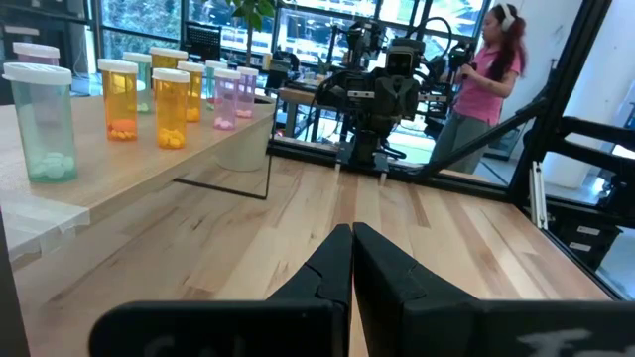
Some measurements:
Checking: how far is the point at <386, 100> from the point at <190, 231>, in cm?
About 38.0 cm.
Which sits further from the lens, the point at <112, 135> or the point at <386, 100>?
The point at <386, 100>.
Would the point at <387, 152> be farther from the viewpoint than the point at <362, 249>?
Yep.
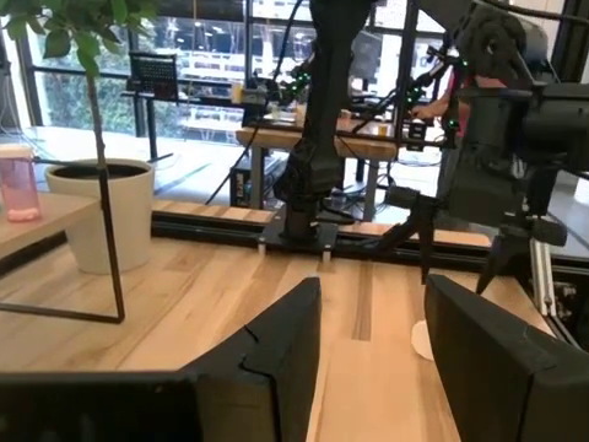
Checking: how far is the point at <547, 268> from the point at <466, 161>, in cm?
About 28.4 cm.
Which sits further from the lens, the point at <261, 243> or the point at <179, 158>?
The point at <179, 158>.
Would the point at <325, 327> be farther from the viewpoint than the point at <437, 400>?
Yep.
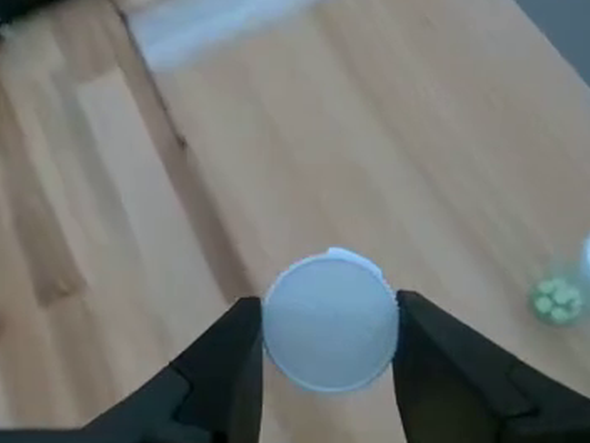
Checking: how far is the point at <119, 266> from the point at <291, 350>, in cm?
About 33.9 cm.
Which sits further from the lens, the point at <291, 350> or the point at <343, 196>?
The point at <343, 196>.
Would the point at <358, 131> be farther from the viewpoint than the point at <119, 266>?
Nope.
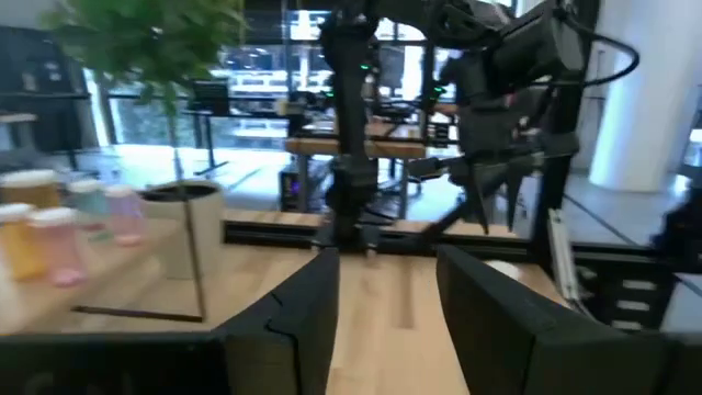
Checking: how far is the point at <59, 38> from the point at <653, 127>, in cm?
About 459.0 cm.
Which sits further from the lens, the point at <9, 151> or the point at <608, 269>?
The point at <9, 151>.
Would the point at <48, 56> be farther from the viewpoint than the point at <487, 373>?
Yep.
